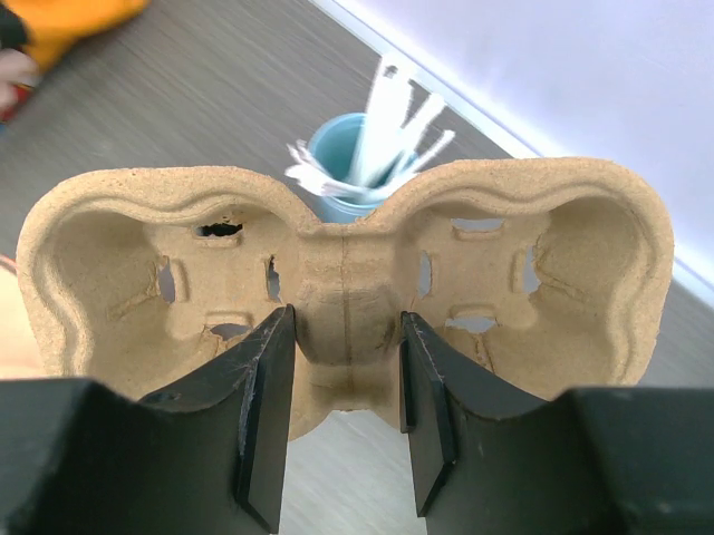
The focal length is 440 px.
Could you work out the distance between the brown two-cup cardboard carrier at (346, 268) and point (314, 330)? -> 2.5 centimeters
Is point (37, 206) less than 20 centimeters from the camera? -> Yes
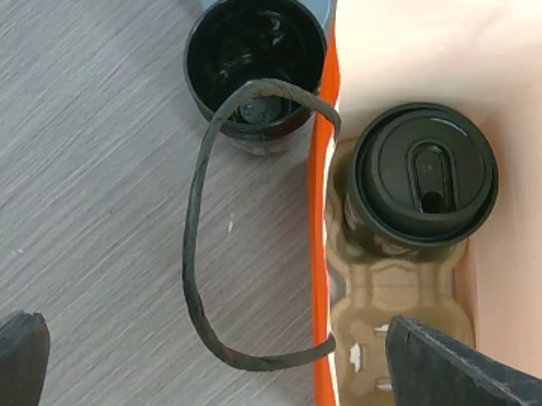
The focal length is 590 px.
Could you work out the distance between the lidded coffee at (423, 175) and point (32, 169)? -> 32.3 centimeters
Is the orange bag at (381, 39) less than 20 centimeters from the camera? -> No
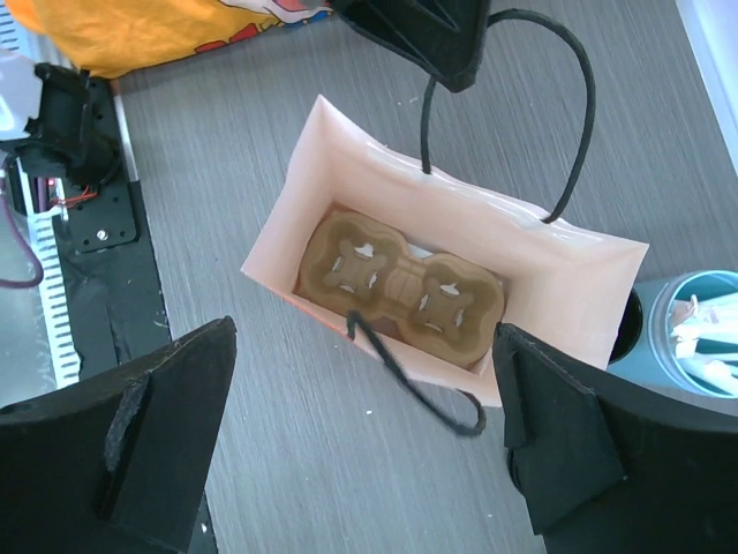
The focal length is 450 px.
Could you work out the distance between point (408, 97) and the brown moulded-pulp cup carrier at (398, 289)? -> 23.8 centimeters
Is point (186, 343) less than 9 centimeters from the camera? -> No
